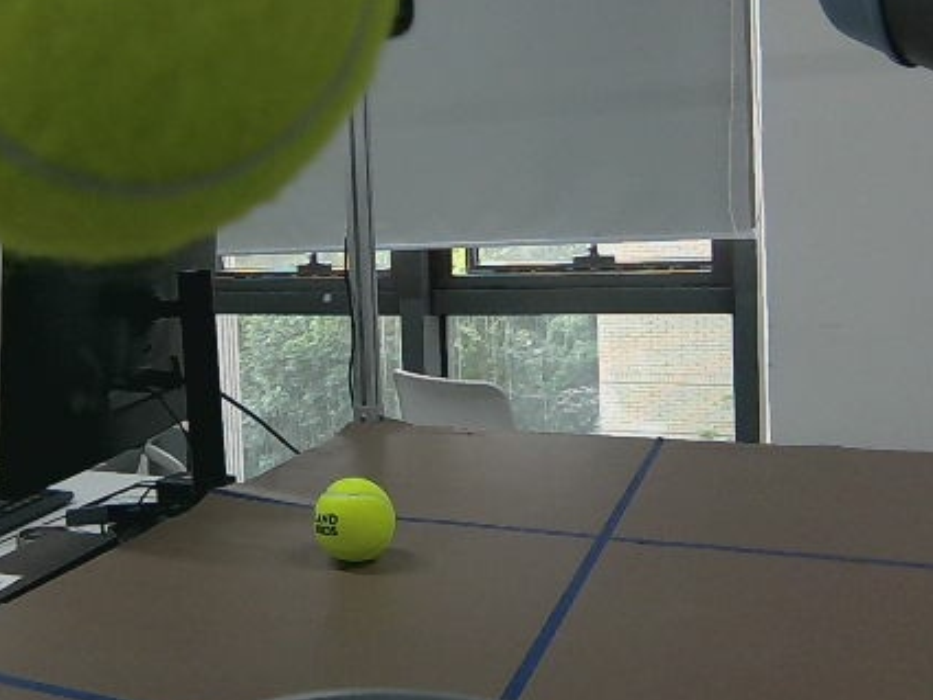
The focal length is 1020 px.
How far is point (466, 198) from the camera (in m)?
2.561
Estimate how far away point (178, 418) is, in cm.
129.2
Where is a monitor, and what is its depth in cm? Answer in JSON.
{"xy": [108, 347], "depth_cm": 111.9}
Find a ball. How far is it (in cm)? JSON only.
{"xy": [356, 518], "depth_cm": 83.5}
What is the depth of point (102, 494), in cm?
143.6
